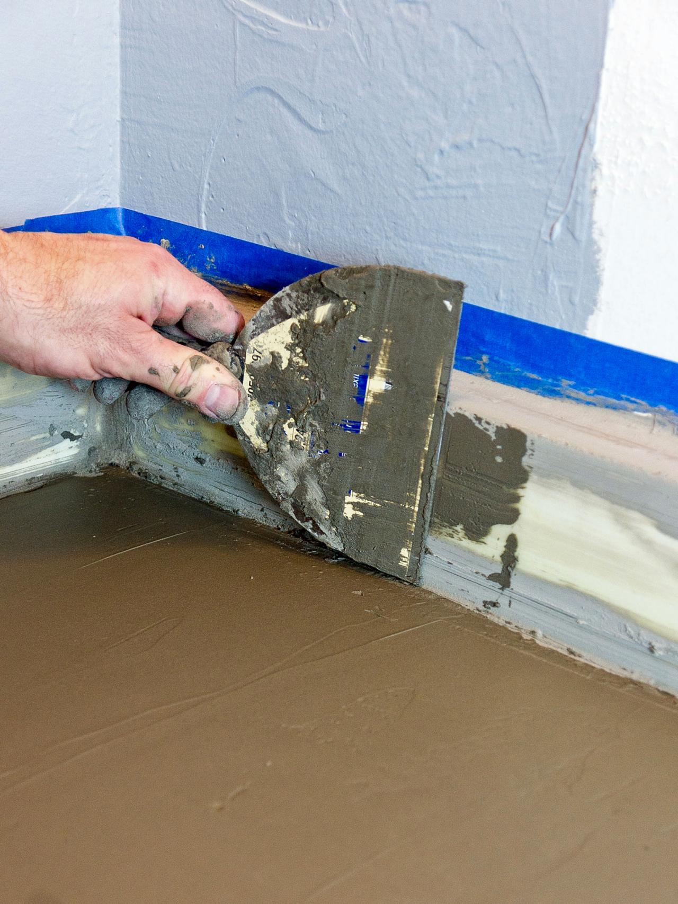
### How far is the point at <660, 176> from the putty knife at <351, 405>? A rough figure will do.
180 mm

### Is the point at <625, 752> farther from the camera than the point at <183, 516>, or is it the other way around?
the point at <183, 516>

### Measure how far the point at <625, 752> and the point at <183, 516> are from each other. A rough figure will do.
274 mm

### Could you estimate how far the putty knife is from the camera? A rough figure will do.
594 mm

### Find the depth of the point at <660, 176>. A rough figure will do.
527 mm

### How far away from the viewer does the point at <267, 115> sit? A rough figure will do.
642 mm

